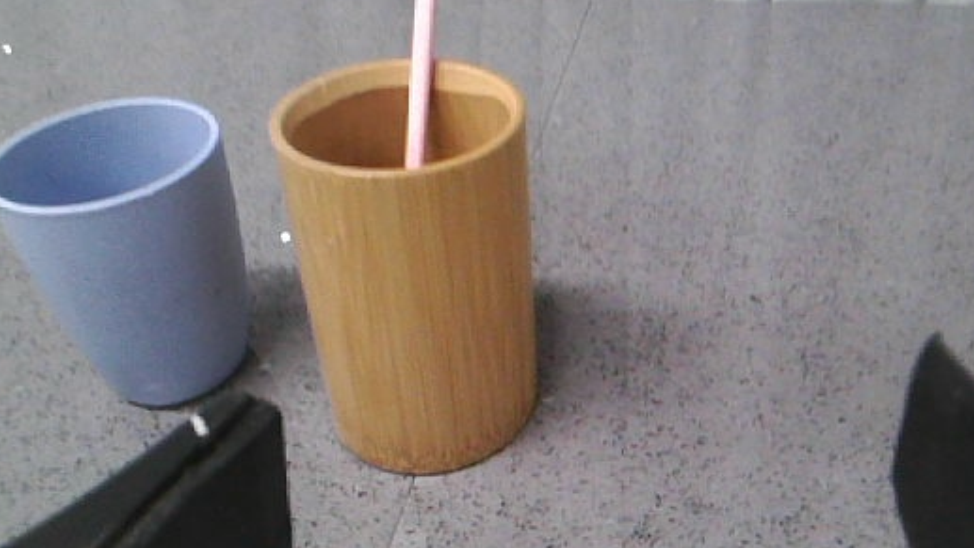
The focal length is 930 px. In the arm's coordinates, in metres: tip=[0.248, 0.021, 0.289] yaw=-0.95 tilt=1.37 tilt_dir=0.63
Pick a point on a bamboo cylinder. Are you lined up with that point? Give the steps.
Bamboo cylinder: at (415, 257)
Where the gripper would land, going straight down: below the image
Offset right in the image ≈ -0.055 m
Offset up in the image ≈ 0.147 m
Image right, in the arm's axes = (cos(yaw), sin(yaw)) = (cos(-0.95), sin(-0.95)) = (0.582, -0.813)
Image up, in the arm's axes = (-sin(yaw), cos(yaw)) = (0.813, 0.582)
Move = offset right * image right + offset up * image up = -0.055 * (0.582, -0.813) + 0.147 * (0.813, 0.582) = (0.088, 0.130) m
Goal = tip + move = (0.248, 0.021) + (0.088, 0.130) = (0.336, 0.151) m
Length of the move = sqrt(0.088^2 + 0.130^2) = 0.157 m
Lined up (within 0.02 m)? 0.157 >= 0.02, so no
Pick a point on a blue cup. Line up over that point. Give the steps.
Blue cup: at (80, 211)
Where the gripper would land, going straight down: below the image
Offset right in the image ≈ -0.165 m
Offset up in the image ≈ 0.172 m
Image right, in the arm's axes = (cos(yaw), sin(yaw)) = (cos(-0.95), sin(-0.95)) = (0.582, -0.813)
Image up, in the arm's axes = (-sin(yaw), cos(yaw)) = (0.813, 0.582)
Move = offset right * image right + offset up * image up = -0.165 * (0.582, -0.813) + 0.172 * (0.813, 0.582) = (0.044, 0.234) m
Goal = tip + move = (0.248, 0.021) + (0.044, 0.234) = (0.292, 0.255) m
Length of the move = sqrt(0.044^2 + 0.234^2) = 0.238 m
Lined up to begin with (within 0.02 m)? 0.238 >= 0.02, so no
